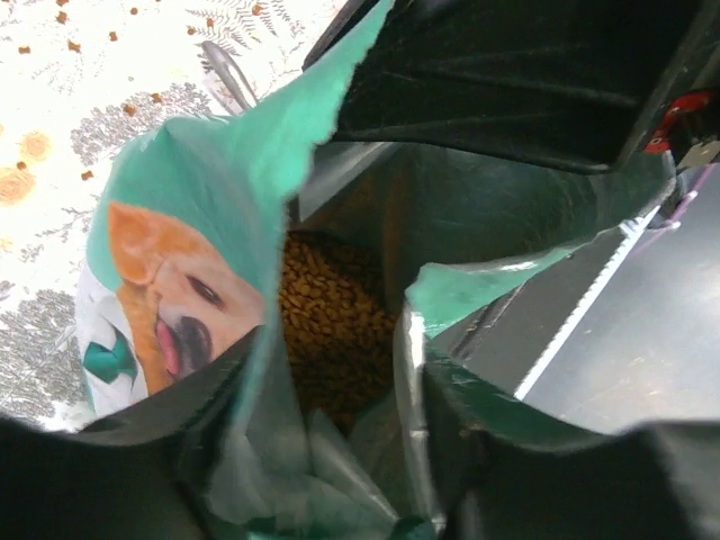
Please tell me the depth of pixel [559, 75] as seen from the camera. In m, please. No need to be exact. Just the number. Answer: 0.10
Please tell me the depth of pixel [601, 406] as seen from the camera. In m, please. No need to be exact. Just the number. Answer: 0.49
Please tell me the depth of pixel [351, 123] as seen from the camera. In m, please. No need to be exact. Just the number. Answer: 0.12
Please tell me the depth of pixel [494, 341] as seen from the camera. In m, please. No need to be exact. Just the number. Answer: 0.48
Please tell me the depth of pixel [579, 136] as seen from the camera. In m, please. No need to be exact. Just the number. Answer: 0.12
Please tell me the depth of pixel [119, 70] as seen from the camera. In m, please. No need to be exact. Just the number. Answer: 0.45
